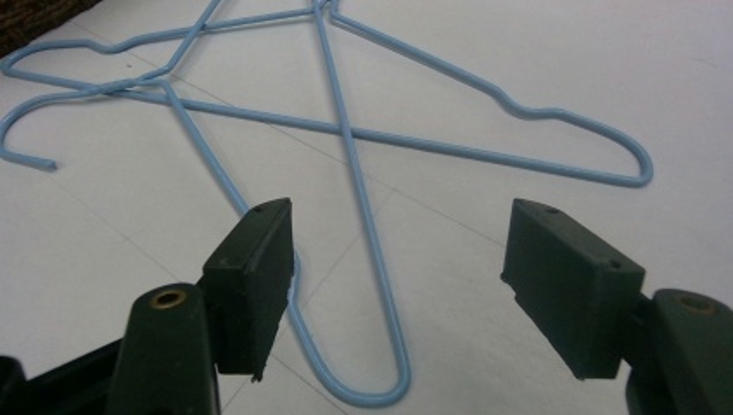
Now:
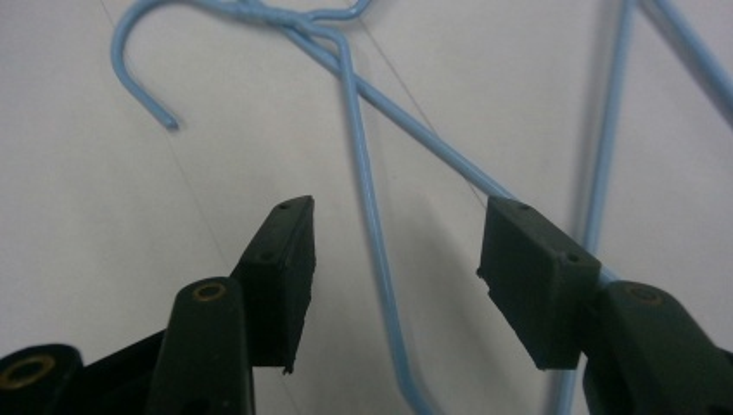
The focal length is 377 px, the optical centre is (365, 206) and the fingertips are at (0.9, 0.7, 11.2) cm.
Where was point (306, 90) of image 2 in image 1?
[149, 117]
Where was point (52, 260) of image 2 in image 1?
out of view
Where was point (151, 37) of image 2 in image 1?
[25, 128]
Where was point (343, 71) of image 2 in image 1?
[171, 100]
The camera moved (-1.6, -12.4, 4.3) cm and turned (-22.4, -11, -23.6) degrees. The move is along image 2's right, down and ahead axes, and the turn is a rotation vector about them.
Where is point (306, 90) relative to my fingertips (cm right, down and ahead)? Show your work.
In image 1: (149, 117)
Lens distortion: small
Without the rotation = (149, 117) rotated by (22.4, 11, 23.6) degrees = (290, -128)
Parallax in y = -128 − 90 = -218 px
Pixels from centre = -128 − 206 = -334 px
Depth = (focal length × move down − pixels from centre × move ahead) / parallax = (377 × (-12.4) − (-334) × 4.3) / (-218) = (-4674.8 − (-1436.2)) / (-218) = -3238.6 / (-218) = 14.9 cm
Right of the camera = (x − centre x) × depth / focal length = (306 − 365) × 14.9 / 377 = -2.3 cm
Down from the camera = (y − centre y) × depth / focal length = (90 − 206) × 14.9 / 377 = -4.6 cm
Offset = (right, down, depth) − fingertips = (-2.3, -4.6, 14.9) − (0.9, 0.7, 11.2) = (-3.2, -5.3, 3.7) cm
Between the fingers? no
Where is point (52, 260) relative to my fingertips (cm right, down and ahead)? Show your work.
In image 1: out of view, so can't triangulate
Depth ≈ 14.5 cm
Right of the camera ≈ -12.2 cm
Down from the camera ≈ 2.1 cm
Offset = (right, down, depth) − fingertips = (-12.2, 2.1, 14.5) − (0.9, 0.7, 11.2) = (-13.1, 1.4, 3.3) cm
Between the fingers? no
